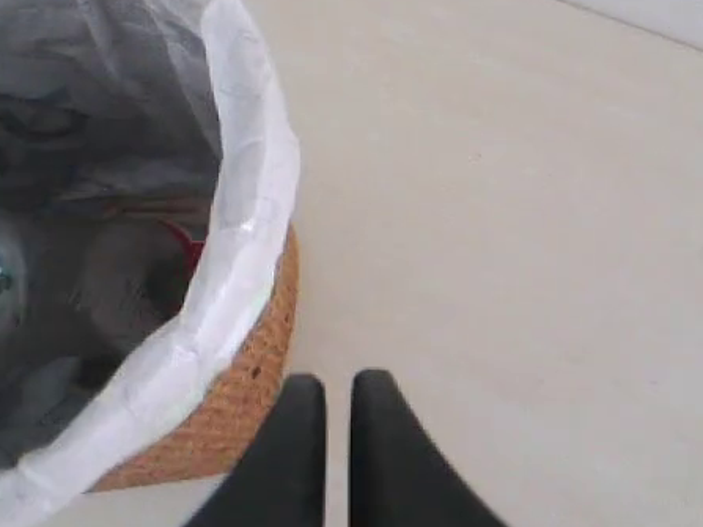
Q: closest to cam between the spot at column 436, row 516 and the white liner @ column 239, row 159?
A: the spot at column 436, row 516
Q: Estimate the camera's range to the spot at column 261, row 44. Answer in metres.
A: approx. 0.257 m
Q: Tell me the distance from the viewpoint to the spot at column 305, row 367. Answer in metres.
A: approx. 0.469 m
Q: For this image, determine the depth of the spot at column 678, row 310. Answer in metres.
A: approx. 0.460 m
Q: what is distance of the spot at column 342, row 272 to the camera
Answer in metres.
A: approx. 0.485 m
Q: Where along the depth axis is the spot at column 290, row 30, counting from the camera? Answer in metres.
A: approx. 0.544 m
